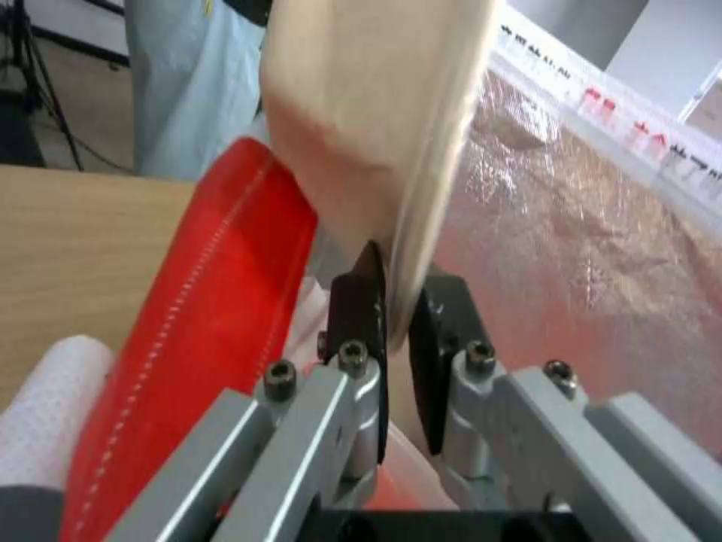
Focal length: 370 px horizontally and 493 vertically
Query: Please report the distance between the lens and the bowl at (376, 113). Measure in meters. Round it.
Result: About 0.14m.
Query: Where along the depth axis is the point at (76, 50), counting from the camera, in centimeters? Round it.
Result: Roughly 212cm.
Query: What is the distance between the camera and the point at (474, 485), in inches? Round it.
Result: It's about 4in away.
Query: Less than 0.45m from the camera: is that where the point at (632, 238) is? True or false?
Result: True
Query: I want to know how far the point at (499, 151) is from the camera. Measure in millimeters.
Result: 277mm or so.
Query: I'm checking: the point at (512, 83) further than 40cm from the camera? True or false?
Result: False
